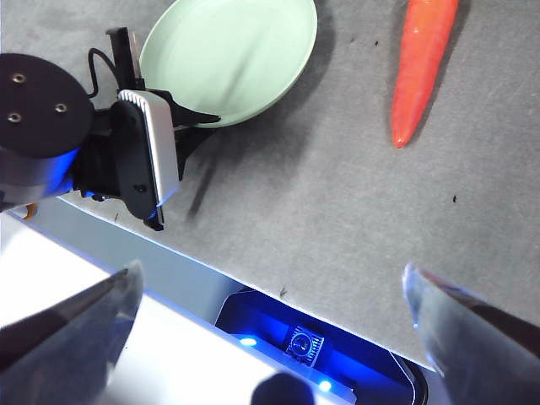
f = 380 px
**Question:** How far away does point column 280, row 213 sit from the point where this was shot in meters? Round it.
**Answer:** roughly 0.36 m

**Question:** For this image, determine the depth of point column 389, row 158. (in meters) Round it.
**Answer:** roughly 0.33 m

**Question:** how far away is point column 389, row 158 from point column 345, row 186
(in meters) Round it.
**Answer:** roughly 0.04 m

**Question:** Which one is more in the foreground, point column 297, row 194 or point column 392, row 386?
**Answer:** point column 297, row 194

**Question:** i need the depth for point column 509, row 42
(in meters) Round it.
**Answer:** roughly 0.31 m

**Question:** I want to know how far point column 297, row 194 is from point column 393, row 135. (in meters) Round it.
**Answer:** roughly 0.10 m

